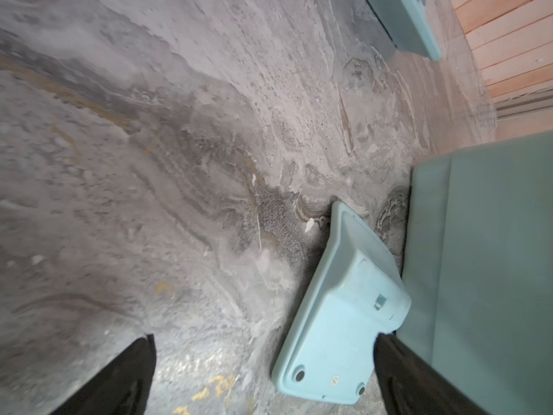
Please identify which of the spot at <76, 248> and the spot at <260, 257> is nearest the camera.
spot at <76, 248>
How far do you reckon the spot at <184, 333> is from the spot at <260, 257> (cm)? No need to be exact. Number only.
6
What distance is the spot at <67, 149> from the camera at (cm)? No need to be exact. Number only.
9
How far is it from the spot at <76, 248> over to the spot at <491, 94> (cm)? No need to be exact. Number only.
84
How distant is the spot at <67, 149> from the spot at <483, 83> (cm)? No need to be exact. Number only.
69
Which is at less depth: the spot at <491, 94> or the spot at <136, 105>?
spot at <136, 105>
